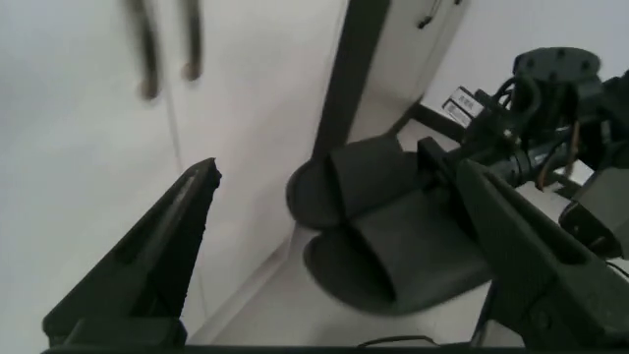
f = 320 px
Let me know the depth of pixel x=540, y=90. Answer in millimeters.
246 mm
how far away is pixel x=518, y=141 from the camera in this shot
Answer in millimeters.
253 mm
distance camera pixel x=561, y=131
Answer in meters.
0.253 m
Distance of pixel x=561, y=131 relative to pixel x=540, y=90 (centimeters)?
3.8 cm
